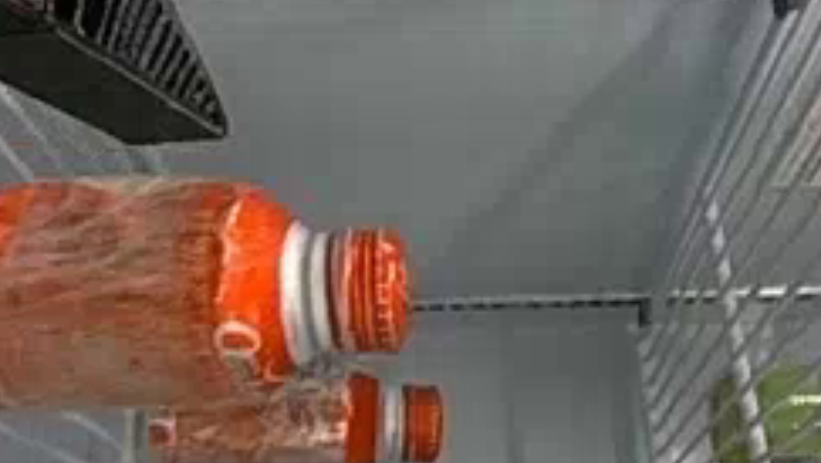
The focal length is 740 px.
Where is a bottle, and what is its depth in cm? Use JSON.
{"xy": [119, 292], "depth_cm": 19.4}
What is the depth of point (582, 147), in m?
0.377
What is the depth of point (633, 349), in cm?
54.1
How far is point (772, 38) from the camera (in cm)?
29.8
